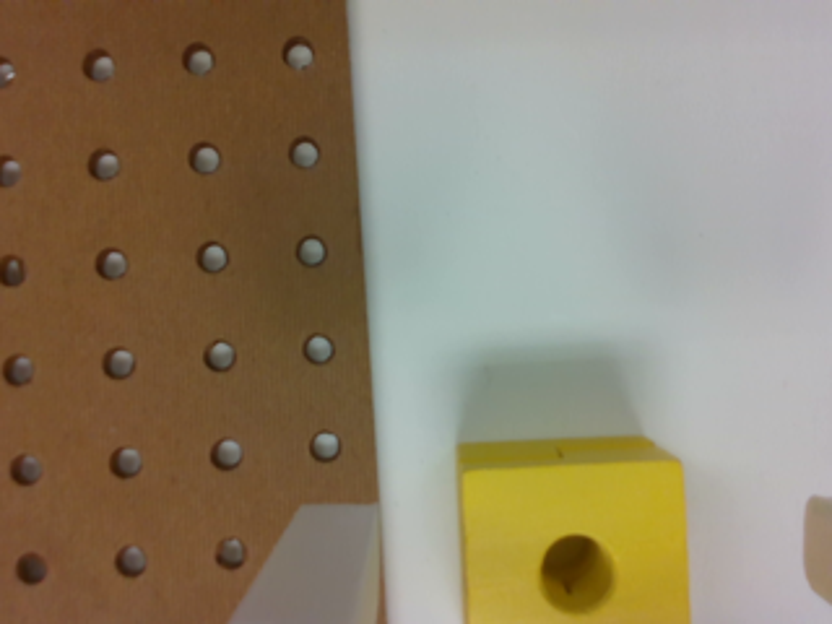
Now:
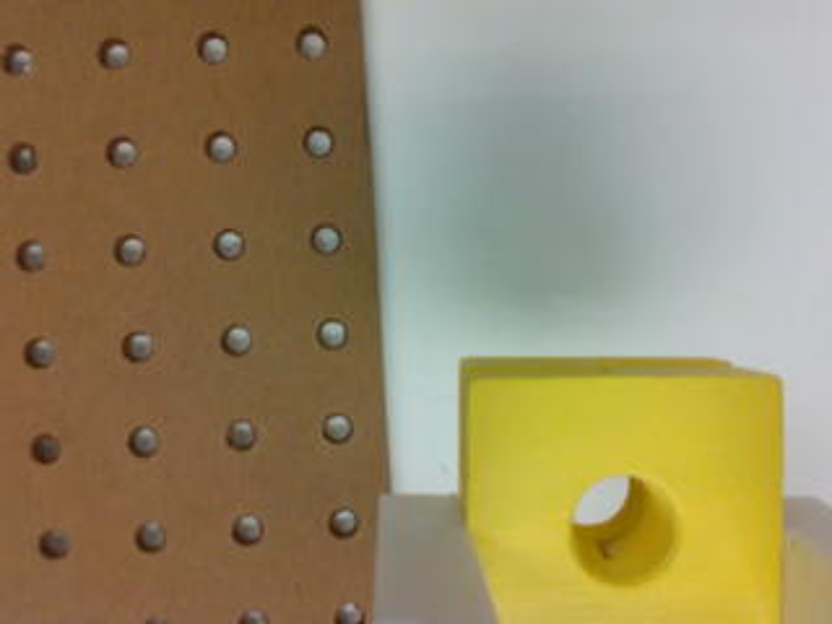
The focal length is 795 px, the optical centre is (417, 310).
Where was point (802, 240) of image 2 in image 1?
[803, 346]
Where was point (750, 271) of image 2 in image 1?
[751, 378]
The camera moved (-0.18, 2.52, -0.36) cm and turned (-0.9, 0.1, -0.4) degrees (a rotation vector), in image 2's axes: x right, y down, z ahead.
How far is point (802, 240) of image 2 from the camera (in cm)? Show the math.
In image 1: (803, 346)
Lens distortion: small
Without the rotation = (803, 346) rotated by (0.9, -0.1, 0.4) degrees = (801, 336)
Parallax in y = 336 - 240 = 96 px
Pixels from centre = 336 - 310 = 26 px
Depth = (focal length × move down - pixels from centre × move ahead) / parallax = (795 × 2.52 - 26 × (-0.36)) / 96 = (2003.4 - (-9.36)) / 96 = 2012.76 / 96 = 21.0 cm
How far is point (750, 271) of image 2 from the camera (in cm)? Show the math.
In image 1: (751, 378)
Lens distortion: small
Without the rotation = (751, 378) rotated by (0.9, -0.1, 0.4) degrees = (749, 368)
Parallax in y = 368 - 271 = 97 px
Pixels from centre = 368 - 310 = 58 px
Depth = (focal length × move down - pixels from centre × move ahead) / parallax = (795 × 2.52 - 58 × (-0.36)) / 97 = (2003.4 - (-20.88)) / 97 = 2024.28 / 97 = 20.9 cm
